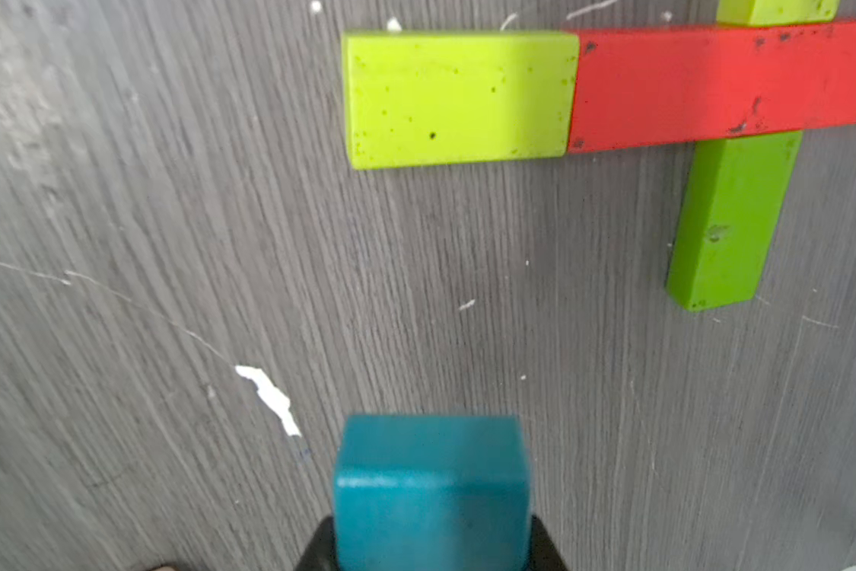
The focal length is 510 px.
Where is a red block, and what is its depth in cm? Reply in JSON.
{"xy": [688, 84], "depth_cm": 14.6}
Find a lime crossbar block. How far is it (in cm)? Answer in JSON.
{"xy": [471, 97], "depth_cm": 13.0}
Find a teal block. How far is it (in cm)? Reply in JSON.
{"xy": [430, 474], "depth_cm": 7.3}
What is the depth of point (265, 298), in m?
0.154
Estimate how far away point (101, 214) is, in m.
0.133
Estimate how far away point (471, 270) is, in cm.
16.9
